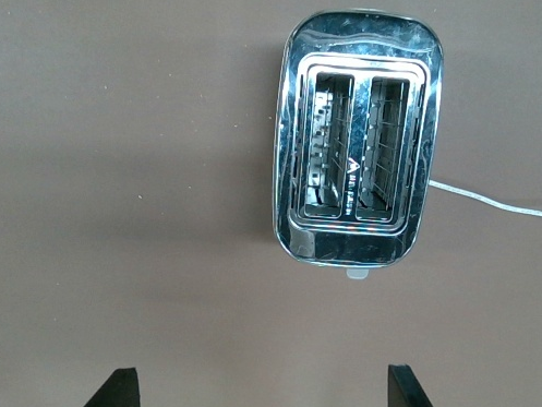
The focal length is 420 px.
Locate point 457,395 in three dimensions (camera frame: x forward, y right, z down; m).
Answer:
(0.660, 0.305, 0.314)

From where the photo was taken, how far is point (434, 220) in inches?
23.55

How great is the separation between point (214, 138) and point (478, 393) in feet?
1.903

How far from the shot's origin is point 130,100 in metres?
0.586

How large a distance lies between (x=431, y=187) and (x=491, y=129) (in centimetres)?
11.1

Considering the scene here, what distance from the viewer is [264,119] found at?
582 millimetres

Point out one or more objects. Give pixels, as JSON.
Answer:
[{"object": "toaster", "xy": [360, 180]}]

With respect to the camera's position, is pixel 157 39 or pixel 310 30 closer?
pixel 310 30

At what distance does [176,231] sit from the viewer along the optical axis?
0.624 metres

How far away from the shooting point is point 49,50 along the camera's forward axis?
0.575 m

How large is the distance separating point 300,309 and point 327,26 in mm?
412

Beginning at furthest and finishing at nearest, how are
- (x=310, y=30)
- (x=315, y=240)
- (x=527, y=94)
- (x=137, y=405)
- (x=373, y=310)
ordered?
(x=373, y=310), (x=527, y=94), (x=315, y=240), (x=310, y=30), (x=137, y=405)

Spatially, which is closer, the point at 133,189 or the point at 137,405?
the point at 137,405

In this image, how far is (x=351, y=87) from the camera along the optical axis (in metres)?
0.406

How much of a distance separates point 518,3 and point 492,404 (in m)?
0.602

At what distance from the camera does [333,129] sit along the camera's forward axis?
48.0cm

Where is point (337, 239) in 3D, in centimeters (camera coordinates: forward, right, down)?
(43.0, 6.8, 3.7)

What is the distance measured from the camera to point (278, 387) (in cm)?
67.3
